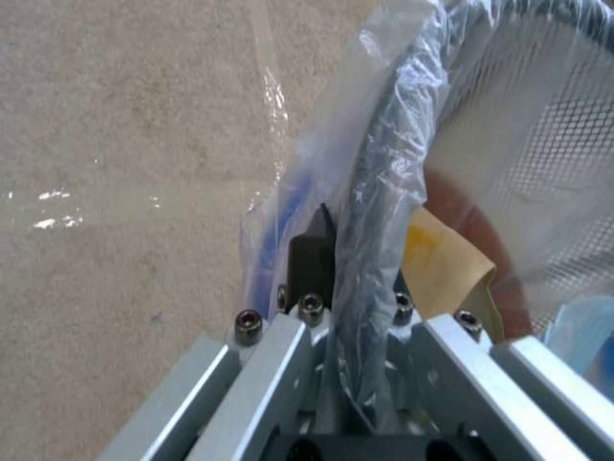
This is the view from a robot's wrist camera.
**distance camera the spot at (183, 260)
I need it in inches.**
It's roughly 17.9 inches from the lens.

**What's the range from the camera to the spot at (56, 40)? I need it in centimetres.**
About 46.1 centimetres.

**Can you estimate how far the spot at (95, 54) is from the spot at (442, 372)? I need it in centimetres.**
Looks like 59.1 centimetres.

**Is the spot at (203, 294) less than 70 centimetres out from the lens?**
yep

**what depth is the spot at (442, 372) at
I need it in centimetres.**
7.5 centimetres or so.

